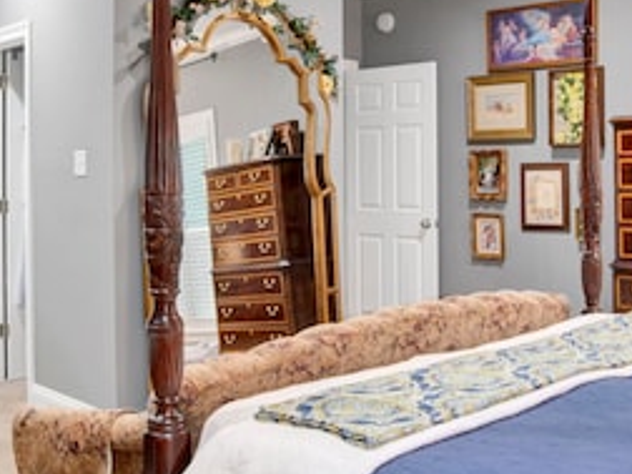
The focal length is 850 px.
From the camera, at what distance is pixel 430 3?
19.1 ft

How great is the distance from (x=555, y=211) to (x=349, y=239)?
1.46 m

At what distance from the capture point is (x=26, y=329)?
204 inches

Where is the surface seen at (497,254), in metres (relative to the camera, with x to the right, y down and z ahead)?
(1.18, 0.11, 5.50)

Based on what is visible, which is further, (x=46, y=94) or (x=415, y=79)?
(x=415, y=79)

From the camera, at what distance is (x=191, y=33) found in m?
4.27

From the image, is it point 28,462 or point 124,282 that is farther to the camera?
point 124,282

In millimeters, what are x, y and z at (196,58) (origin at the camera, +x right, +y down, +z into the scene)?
(-608, -920, 4357)

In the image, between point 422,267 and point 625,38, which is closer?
point 625,38

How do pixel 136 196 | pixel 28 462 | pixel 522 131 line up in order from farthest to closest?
1. pixel 522 131
2. pixel 136 196
3. pixel 28 462

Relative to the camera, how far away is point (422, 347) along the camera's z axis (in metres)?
2.57

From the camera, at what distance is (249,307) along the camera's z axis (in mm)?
4732

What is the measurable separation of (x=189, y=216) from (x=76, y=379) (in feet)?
3.28

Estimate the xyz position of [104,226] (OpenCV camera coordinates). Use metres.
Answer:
(-1.01, -0.06, 4.13)

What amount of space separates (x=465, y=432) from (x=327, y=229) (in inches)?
127

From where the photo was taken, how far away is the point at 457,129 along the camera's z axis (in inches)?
225

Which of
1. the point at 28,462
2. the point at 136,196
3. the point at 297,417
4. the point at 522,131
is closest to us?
the point at 297,417

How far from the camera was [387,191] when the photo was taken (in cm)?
573

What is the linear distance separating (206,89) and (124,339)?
1336 millimetres

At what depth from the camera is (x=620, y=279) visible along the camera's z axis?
429cm

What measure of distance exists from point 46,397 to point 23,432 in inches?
89.0

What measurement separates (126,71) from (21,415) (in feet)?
6.67

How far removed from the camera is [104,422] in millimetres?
2203
